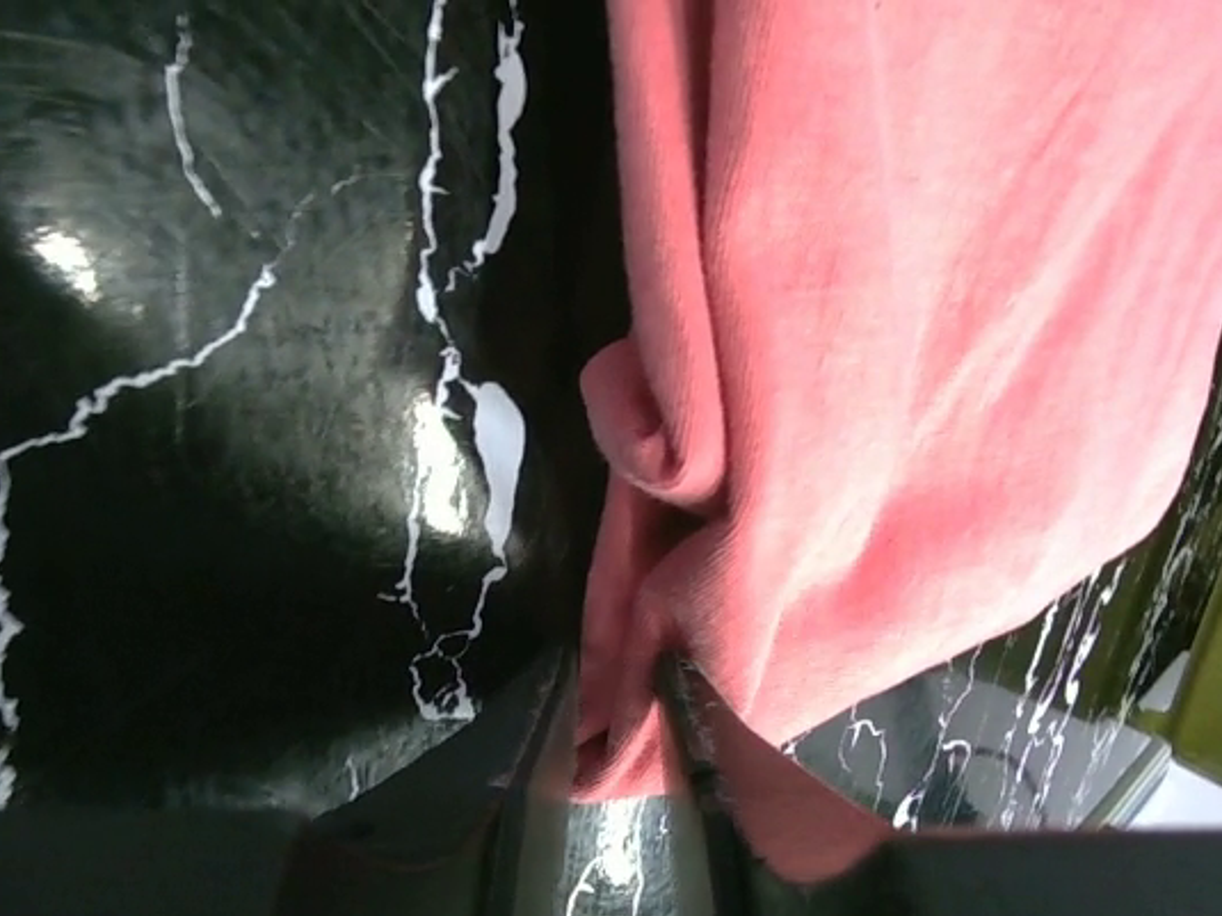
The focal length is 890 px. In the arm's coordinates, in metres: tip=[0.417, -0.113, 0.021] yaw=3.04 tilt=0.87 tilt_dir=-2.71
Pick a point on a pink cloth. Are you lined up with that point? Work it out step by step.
Pink cloth: at (939, 238)
Where the gripper would land if lowered straight down: (615, 672)
Gap right in the image ~ 0.065 m
Gap up in the image ~ 0.065 m
Image right, in the arm's axes = (cos(yaw), sin(yaw)) = (cos(3.04), sin(3.04)) = (-0.995, 0.101)
Image up, in the arm's axes = (-sin(yaw), cos(yaw)) = (-0.101, -0.995)
Move = gap right * image right + gap up * image up = 0.065 * (-0.995, 0.101) + 0.065 * (-0.101, -0.995) = (-0.071, -0.058) m
Goal = tip + move = (0.417, -0.113) + (-0.071, -0.058) = (0.346, -0.171) m
Distance to move = sqrt((-0.071)**2 + (-0.058)**2) = 0.092 m
Lined up (within 0.02 m)? 0.092 >= 0.02, so no
